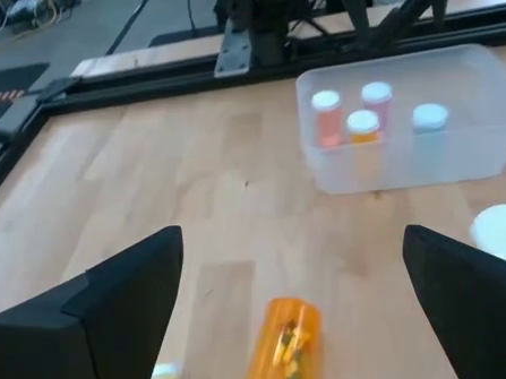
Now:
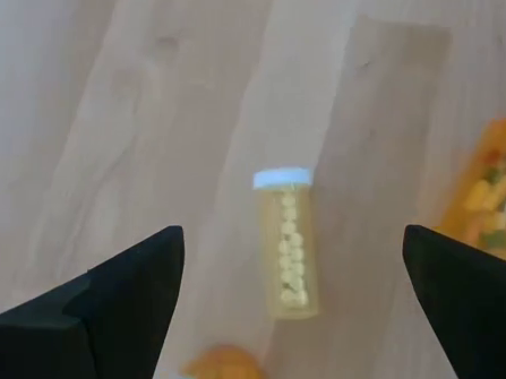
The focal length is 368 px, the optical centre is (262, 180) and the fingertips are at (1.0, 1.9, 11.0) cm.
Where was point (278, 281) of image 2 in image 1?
out of view
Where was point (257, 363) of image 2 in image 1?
out of view
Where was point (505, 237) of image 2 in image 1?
[298, 376]
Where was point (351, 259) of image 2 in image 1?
out of view
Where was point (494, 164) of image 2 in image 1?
[285, 331]
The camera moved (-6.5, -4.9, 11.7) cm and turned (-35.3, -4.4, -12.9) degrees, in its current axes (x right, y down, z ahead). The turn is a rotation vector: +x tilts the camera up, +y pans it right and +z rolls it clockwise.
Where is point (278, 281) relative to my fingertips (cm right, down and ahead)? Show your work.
Same point in image 1: out of view, so can't triangulate
Estimated depth ≈ 17.0 cm
Right of the camera = (x - centre x) · depth / focal length = (278 - 262) · 17.0 / 368 = 0.7 cm
Down from the camera = (y - centre y) · depth / focal length = (281 - 180) · 17.0 / 368 = 4.7 cm
Offset = (right, down, depth) - fingertips = (0.7, 4.7, 17.0) - (1.0, 1.9, 11.0) = (-0.3, 2.8, 6.0) cm
If I closed now, would that point be between the fingertips? no
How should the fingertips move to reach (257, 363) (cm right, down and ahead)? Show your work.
Same point in image 1: out of view, so can't triangulate
Estimated depth ≈ 16.5 cm
Right of the camera = (x - centre x) · depth / focal length = (257 - 262) · 16.5 / 368 = -0.2 cm
Down from the camera = (y - centre y) · depth / focal length = (363 - 180) · 16.5 / 368 = 8.2 cm
Offset = (right, down, depth) - fingertips = (-0.2, 8.2, 16.5) - (1.0, 1.9, 11.0) = (-1.2, 6.3, 5.5) cm
If I closed now, would that point be between the fingertips? no
